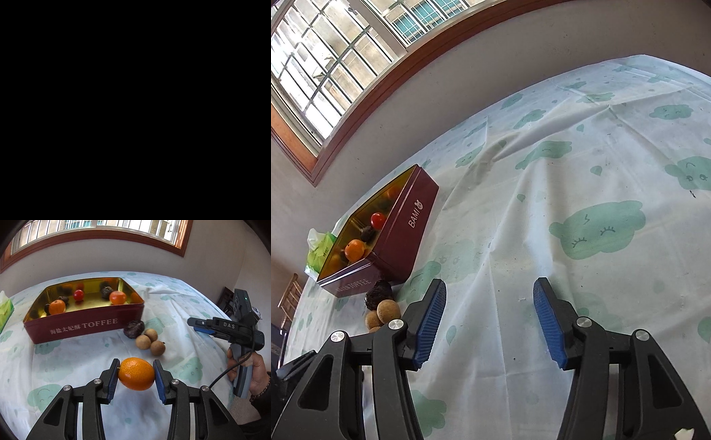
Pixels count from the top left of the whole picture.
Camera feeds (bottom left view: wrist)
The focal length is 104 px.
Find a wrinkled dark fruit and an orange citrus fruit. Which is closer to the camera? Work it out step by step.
Wrinkled dark fruit: pixel (134, 329), depth ≈ 16.6 cm
Orange citrus fruit: pixel (136, 374), depth ≈ 9.3 cm
Comparison: 9.3 < 16.6
Closer to the camera: orange citrus fruit
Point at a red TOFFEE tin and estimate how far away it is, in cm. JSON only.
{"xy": [84, 326], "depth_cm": 15.7}
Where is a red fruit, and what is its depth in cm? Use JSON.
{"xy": [78, 295], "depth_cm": 22.6}
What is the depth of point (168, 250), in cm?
59.9
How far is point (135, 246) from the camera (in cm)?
51.8
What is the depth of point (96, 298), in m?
0.26
